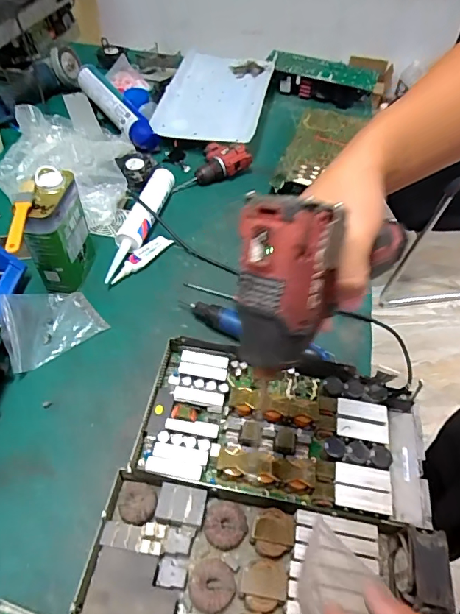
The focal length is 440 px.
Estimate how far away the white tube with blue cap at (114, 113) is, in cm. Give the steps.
Opposite edges: (79, 69), (157, 149)
Actual span ≈ 27.4 cm
Span in the image = √((157 − 79)² + (149 − 69)²) = 112 px
Depth = focal length × actual span / span in the image = 440 × 27.4 / 112 = 107.6 cm
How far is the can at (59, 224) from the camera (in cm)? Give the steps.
Opposite edges: (34, 177), (66, 293)
Actual span ≈ 20.2 cm
Span in the image = √((66 − 34)² + (293 − 177)²) = 120 px
Depth = focal length × actual span / span in the image = 440 × 20.2 / 120 = 74.1 cm
